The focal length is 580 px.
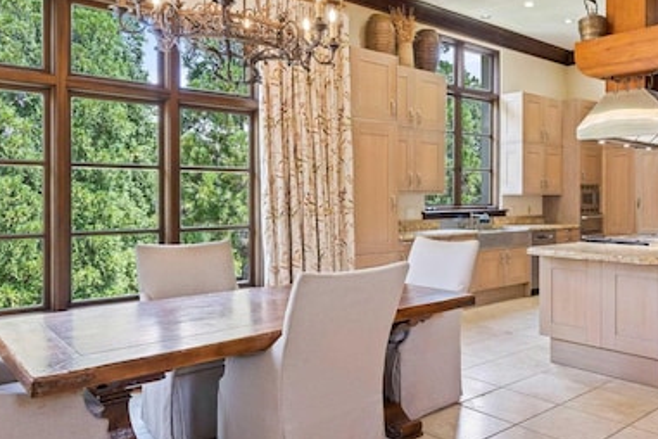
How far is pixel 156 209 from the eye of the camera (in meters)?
4.38

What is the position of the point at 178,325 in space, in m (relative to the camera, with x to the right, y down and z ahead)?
(-0.60, 0.44, 2.51)

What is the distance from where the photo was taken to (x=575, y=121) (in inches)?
277

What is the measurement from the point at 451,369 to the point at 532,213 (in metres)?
4.49

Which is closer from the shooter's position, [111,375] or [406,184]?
[111,375]

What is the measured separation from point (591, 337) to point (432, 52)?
336cm

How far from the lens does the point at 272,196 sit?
177 inches

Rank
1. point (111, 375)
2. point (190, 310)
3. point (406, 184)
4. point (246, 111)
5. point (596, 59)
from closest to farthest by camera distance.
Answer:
1. point (111, 375)
2. point (190, 310)
3. point (596, 59)
4. point (246, 111)
5. point (406, 184)

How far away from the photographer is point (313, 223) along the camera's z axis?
4678 millimetres

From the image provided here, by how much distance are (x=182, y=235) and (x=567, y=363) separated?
2.94 meters

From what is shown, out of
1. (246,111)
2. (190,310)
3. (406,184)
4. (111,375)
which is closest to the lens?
(111,375)

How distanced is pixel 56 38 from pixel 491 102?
4841mm

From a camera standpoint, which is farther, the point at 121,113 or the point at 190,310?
the point at 121,113

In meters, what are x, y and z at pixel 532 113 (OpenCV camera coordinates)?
(2.48, -1.30, 6.74)

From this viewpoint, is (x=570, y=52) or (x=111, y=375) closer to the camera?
(x=111, y=375)

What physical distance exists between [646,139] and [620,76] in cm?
52

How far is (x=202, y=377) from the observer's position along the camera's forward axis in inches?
114

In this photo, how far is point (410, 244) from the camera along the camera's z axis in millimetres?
5499

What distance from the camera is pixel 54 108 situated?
3.90m

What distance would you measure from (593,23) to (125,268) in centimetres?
369

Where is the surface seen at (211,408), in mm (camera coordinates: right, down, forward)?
(-553, 917, 2947)

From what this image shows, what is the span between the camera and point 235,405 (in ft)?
8.12

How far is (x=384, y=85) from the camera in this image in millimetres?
5279
